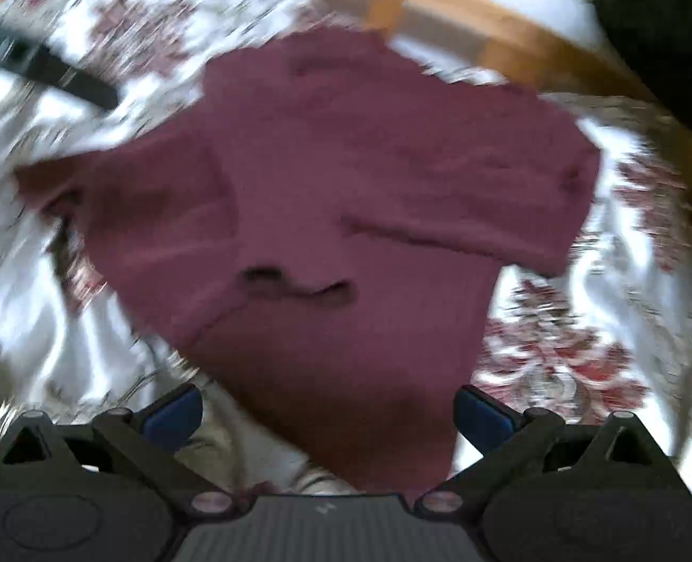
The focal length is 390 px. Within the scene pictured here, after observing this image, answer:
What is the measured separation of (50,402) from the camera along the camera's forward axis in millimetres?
167

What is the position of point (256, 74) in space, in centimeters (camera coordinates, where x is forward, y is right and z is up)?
(40.2, -10.1, 24.0)

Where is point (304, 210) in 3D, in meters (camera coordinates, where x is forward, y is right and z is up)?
(0.304, -0.032, 0.055)

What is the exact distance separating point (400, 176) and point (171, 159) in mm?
206

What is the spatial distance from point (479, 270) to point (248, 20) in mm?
485

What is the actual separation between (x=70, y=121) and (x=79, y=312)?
0.25 metres

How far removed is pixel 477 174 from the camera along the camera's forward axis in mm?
366

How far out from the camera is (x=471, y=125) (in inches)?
16.05

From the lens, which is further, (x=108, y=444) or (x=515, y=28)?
(x=515, y=28)

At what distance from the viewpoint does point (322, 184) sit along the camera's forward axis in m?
0.33

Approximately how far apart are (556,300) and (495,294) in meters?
0.07

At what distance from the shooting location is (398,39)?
552mm

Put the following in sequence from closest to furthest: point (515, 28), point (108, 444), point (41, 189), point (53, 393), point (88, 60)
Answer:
point (108, 444) < point (53, 393) < point (41, 189) < point (88, 60) < point (515, 28)

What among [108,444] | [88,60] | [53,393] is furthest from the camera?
[88,60]

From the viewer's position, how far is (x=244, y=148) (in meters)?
0.33

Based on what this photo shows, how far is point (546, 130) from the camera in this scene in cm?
42.0

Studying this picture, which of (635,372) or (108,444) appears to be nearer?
(108,444)

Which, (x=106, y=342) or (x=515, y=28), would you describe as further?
(x=515, y=28)

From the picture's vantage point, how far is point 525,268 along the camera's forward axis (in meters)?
0.33

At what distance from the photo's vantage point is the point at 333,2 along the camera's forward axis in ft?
1.75

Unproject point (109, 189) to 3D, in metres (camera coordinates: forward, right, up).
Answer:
(0.259, -0.183, 0.073)

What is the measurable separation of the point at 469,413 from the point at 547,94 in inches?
21.52

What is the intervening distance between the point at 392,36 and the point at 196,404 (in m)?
0.63
